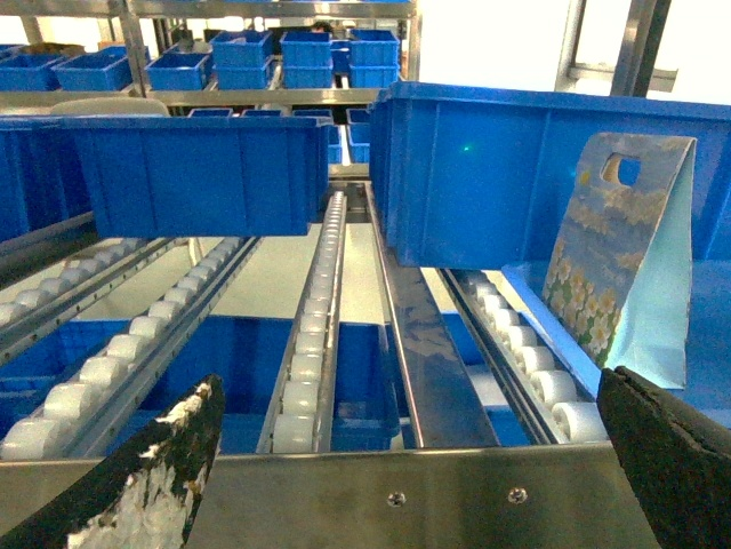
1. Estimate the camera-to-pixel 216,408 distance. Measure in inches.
Around 3.7 inches
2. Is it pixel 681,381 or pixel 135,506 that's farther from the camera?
Pixel 681,381
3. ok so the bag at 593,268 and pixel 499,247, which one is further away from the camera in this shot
Pixel 499,247
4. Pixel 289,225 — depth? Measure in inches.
Around 27.2 inches
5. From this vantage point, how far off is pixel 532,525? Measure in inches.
Around 7.8 inches
